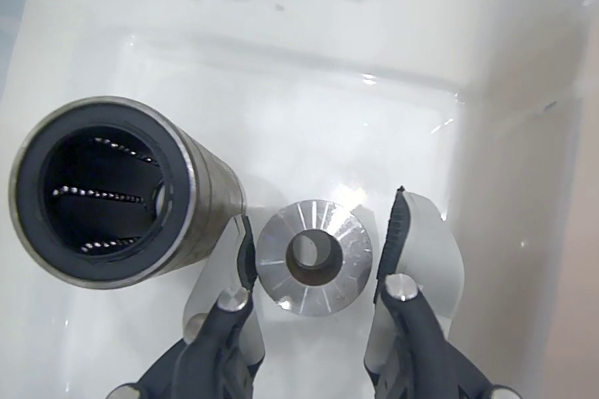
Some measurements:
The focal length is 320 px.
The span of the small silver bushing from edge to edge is 0.037 metres.
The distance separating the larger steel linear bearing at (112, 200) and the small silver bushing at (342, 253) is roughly 0.082 metres.
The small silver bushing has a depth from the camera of 0.103 metres.
